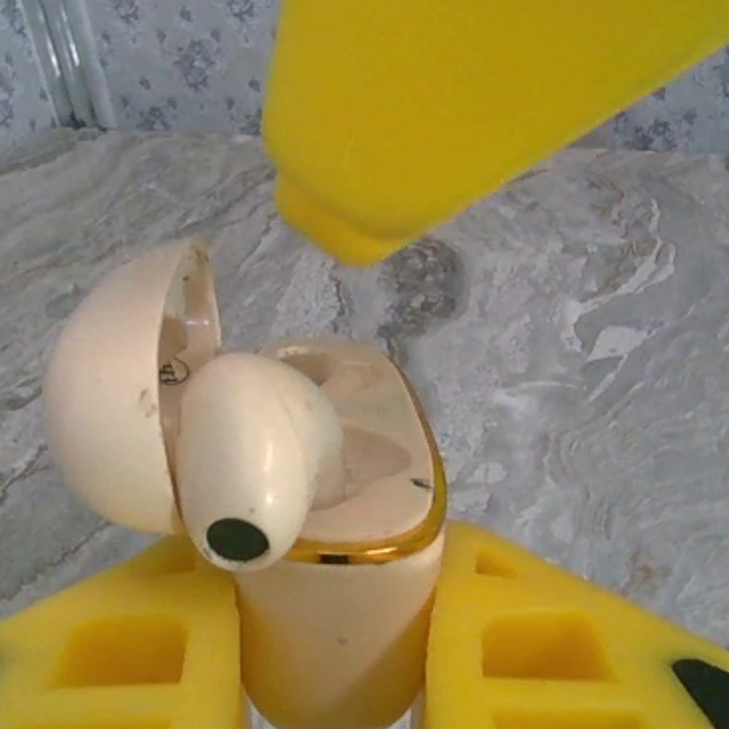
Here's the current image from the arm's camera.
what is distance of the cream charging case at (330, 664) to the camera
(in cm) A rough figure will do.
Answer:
around 7 cm
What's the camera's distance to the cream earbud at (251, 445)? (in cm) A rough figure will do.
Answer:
around 6 cm
